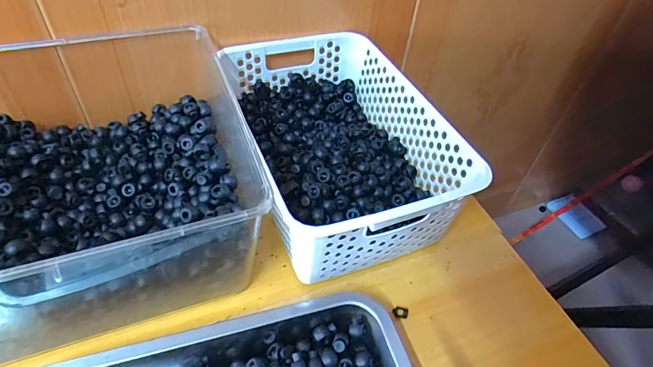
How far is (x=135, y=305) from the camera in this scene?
36.0 centimetres

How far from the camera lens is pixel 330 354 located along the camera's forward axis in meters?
0.36

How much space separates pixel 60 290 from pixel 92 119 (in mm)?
261

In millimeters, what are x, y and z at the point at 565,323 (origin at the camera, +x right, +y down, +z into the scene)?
(237, 139, 419)

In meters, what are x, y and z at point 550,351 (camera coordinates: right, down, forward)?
(0.213, 0.160, 0.402)

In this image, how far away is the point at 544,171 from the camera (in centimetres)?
115.2

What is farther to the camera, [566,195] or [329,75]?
[566,195]

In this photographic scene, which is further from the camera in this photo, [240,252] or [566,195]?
[566,195]

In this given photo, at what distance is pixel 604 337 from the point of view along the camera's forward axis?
0.95m

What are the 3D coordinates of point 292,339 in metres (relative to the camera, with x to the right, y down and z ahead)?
(-0.030, 0.139, 0.376)

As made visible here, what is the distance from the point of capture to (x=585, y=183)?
1.15 metres

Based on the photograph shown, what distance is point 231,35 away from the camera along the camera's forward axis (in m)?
0.52

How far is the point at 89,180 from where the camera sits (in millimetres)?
457

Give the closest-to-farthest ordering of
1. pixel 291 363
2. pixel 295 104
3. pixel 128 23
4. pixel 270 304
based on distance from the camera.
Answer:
pixel 291 363 → pixel 270 304 → pixel 128 23 → pixel 295 104

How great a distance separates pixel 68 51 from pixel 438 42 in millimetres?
491

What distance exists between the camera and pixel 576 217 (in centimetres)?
121.8

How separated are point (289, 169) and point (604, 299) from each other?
1.06m

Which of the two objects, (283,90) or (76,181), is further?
(283,90)

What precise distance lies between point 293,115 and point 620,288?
1002mm

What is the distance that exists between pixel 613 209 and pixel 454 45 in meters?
0.84

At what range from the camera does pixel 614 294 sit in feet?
3.57

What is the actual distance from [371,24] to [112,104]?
349 mm

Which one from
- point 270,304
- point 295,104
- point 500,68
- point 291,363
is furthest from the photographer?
point 500,68
